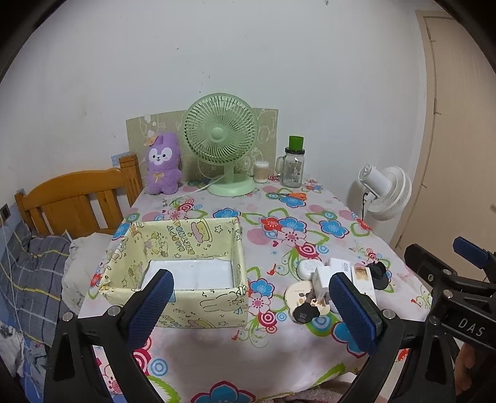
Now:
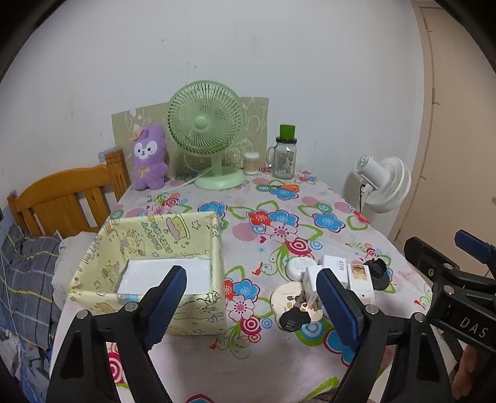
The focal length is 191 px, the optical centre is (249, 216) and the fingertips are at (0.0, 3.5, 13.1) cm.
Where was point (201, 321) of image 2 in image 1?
[228, 313]
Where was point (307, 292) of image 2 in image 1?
[316, 290]
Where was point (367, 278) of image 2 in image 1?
[368, 278]
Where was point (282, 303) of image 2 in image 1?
[295, 299]
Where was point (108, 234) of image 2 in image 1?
[133, 235]
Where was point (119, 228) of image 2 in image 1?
[144, 230]
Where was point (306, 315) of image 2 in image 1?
[315, 310]
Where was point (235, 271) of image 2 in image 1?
[251, 271]
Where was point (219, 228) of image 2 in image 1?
[240, 232]
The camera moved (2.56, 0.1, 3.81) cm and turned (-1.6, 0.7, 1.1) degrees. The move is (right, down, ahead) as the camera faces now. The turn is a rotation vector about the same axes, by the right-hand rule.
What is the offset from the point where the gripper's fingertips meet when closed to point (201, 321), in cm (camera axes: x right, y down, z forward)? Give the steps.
In image 1: (228, 313)
Lens distortion: too large to triangulate
Depth by eye ≈ 18.2 cm
Right of the camera ≈ -5.3 cm
Down from the camera ≈ 11.5 cm
Offset = (right, down, depth) - fingertips = (-5.3, 11.5, 18.2) - (0.0, 3.5, 13.1) = (-5.3, 8.0, 5.1) cm
Between the fingers? no
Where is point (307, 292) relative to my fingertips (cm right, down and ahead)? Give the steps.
In image 1: (316, 290)
Lens distortion: too large to triangulate
Depth by eye ≈ 25.1 cm
Right of the camera ≈ 8.2 cm
Down from the camera ≈ 10.8 cm
Offset = (right, down, depth) - fingertips = (8.2, 10.8, 25.1) - (0.0, 3.5, 13.1) = (8.2, 7.3, 12.0) cm
Between the fingers? no
